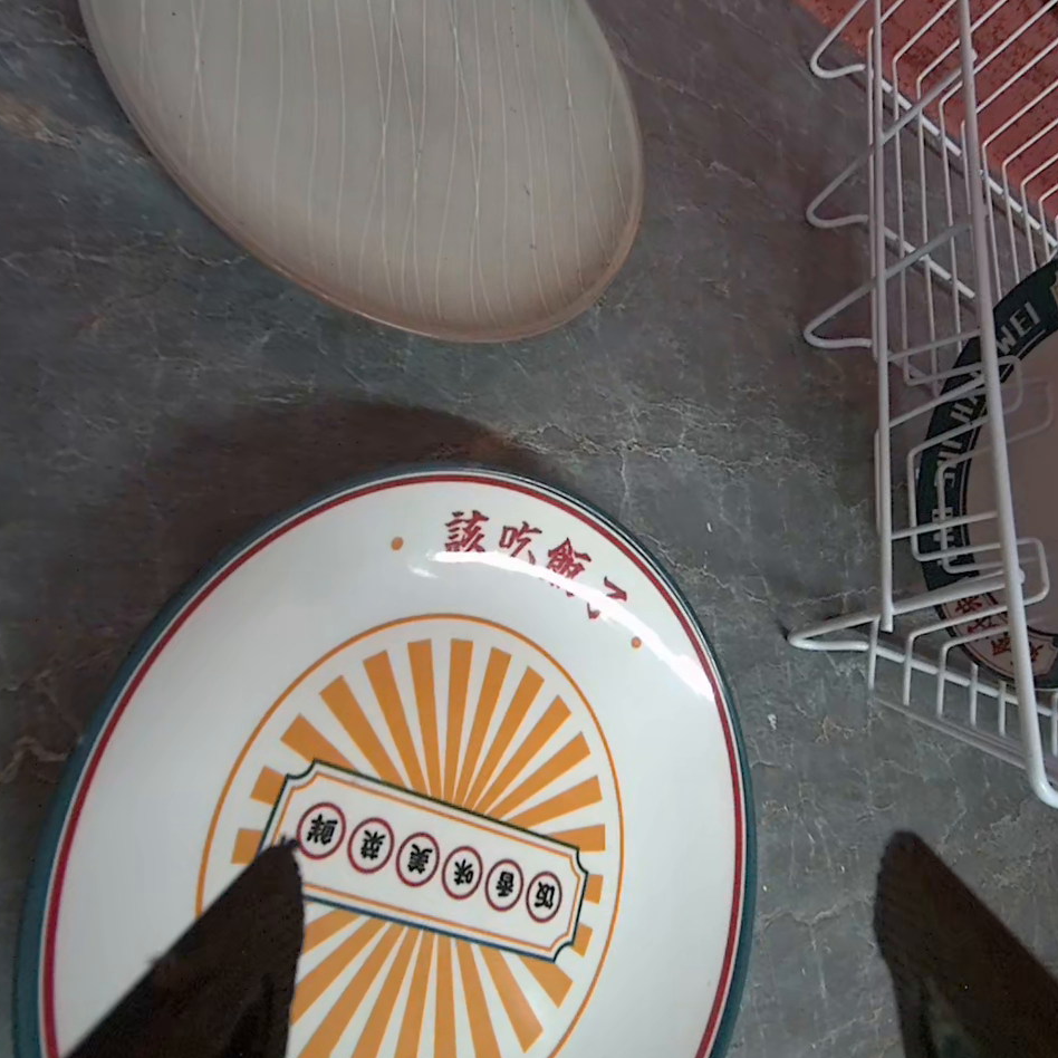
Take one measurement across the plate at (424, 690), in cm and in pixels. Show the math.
True size ≈ 19.7 cm
Edges: (59, 796), (748, 796)
Size in the image = 748 − 59 = 689 px
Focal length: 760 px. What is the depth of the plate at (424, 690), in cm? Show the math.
Distance from the camera = focal length × true size ÷ size in the image = 760 × 19.7 ÷ 689 = 21.7 cm
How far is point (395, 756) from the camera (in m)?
0.215
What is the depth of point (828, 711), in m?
0.339
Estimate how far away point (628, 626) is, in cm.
25.9
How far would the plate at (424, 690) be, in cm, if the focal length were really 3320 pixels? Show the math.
Distance from the camera = focal length × true size ÷ size in the image = 3320 × 19.7 ÷ 689 = 94.9 cm
